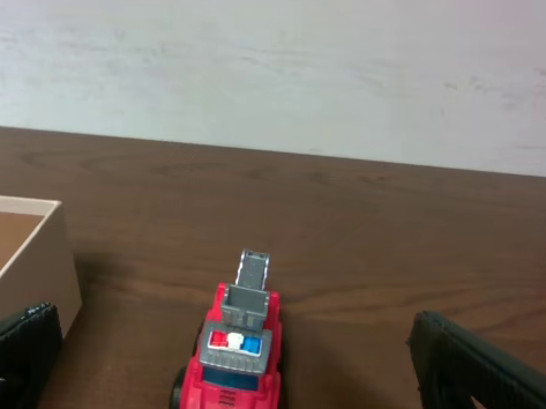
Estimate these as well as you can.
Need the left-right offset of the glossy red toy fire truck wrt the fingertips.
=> left 0.2 centimetres
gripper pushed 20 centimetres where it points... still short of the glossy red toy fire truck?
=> no
